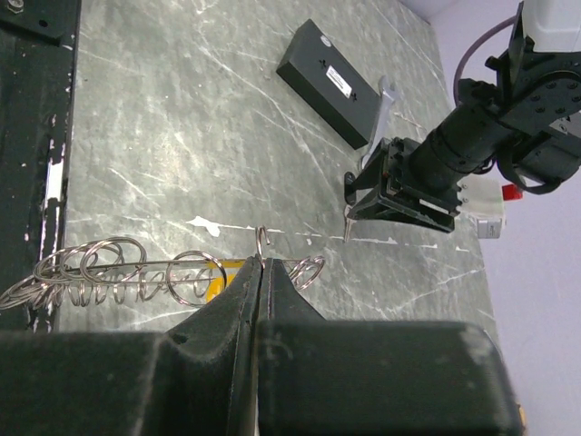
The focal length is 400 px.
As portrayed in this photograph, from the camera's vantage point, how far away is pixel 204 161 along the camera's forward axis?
0.390 meters

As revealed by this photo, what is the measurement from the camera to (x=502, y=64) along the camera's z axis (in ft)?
1.072

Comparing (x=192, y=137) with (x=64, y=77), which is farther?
(x=192, y=137)

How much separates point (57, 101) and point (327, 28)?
16.54 inches

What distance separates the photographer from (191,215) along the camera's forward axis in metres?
0.366

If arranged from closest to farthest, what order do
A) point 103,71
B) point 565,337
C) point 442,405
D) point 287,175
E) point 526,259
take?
point 442,405
point 103,71
point 287,175
point 565,337
point 526,259

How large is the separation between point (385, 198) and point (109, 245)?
27.3cm

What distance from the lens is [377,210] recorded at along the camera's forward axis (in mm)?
461

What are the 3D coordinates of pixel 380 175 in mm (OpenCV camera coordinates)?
(98, -46, 432)

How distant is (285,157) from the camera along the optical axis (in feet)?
1.529

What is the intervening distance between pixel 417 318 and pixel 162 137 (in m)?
0.418

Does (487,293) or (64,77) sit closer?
(64,77)

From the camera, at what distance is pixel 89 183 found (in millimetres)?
312

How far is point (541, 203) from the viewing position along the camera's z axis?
691 millimetres

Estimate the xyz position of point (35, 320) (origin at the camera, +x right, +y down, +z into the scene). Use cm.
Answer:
(-17.6, 7.0, 26.6)

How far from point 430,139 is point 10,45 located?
377 mm

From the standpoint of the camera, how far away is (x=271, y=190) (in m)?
0.440

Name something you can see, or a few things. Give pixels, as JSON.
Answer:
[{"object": "keyring", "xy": [127, 275]}]
